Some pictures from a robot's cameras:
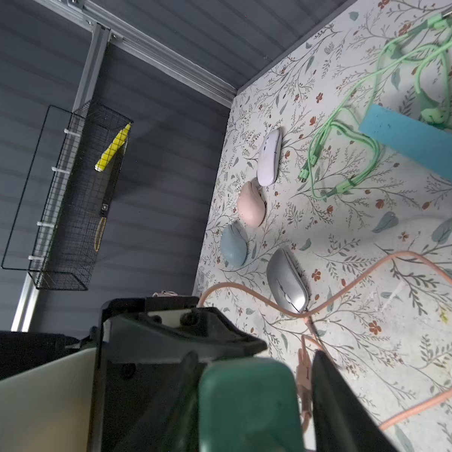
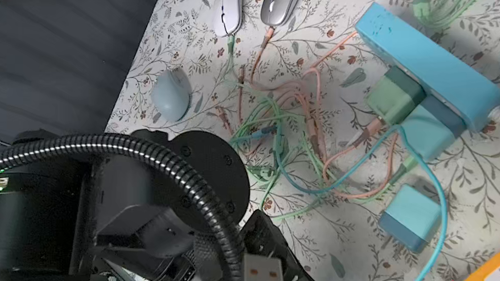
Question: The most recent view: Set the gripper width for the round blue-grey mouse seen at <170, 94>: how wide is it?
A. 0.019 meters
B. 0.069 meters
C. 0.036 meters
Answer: B.

